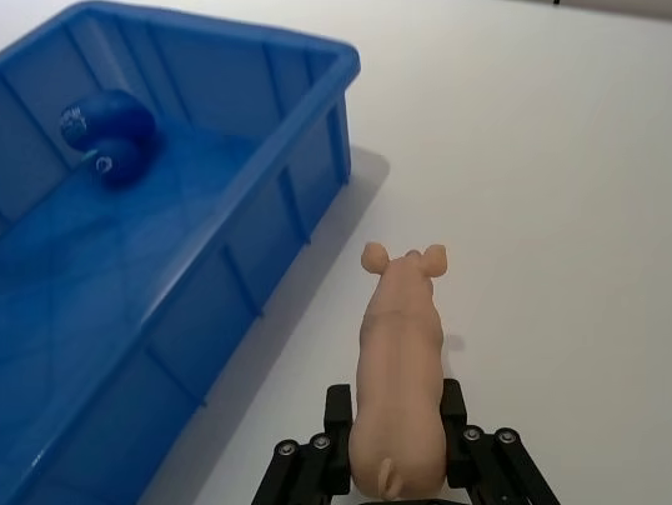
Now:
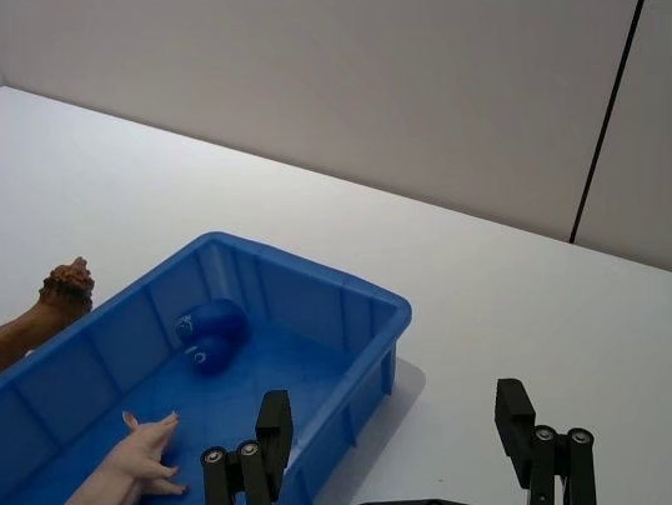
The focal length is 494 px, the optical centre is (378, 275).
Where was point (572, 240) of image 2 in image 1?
[557, 1]
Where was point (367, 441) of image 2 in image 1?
[324, 238]
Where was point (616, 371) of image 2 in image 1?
[617, 133]
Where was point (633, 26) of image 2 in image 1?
out of view
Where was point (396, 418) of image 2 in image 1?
[357, 209]
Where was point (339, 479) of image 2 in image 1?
[293, 281]
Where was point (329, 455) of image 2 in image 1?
[273, 248]
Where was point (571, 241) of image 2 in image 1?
[555, 3]
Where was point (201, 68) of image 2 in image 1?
out of view
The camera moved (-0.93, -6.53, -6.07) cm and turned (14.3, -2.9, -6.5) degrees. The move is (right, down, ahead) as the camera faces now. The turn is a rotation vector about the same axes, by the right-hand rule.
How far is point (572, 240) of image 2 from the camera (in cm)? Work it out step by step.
Same point in image 1: (557, 1)
Lens distortion: small
Without the rotation = (557, 1) rotated by (-14.3, 2.9, 6.5) degrees = (589, 162)
Shift in y = 162 - 240 = -78 px
Pixels from centre = 162 - 275 = -113 px
Depth = (focal length * move down - pixels from centre * move ahead) / shift = (494 * (-6.53) - (-113) * (-6.07)) / (-78) = (-3225.82 - 685.91) / (-78) = -3911.73 / (-78) = 50.2 cm
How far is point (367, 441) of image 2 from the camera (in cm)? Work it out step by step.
Same point in image 1: (324, 238)
Lens distortion: small
Without the rotation = (324, 238) rotated by (-14.3, 2.9, 6.5) degrees = (346, 357)
Shift in y = 357 - 441 = -84 px
Pixels from centre = 357 - 275 = 82 px
Depth = (focal length * move down - pixels from centre * move ahead) / shift = (494 * (-6.53) - 82 * (-6.07)) / (-84) = (-3225.82 - (-497.74)) / (-84) = -2728.08 / (-84) = 32.5 cm
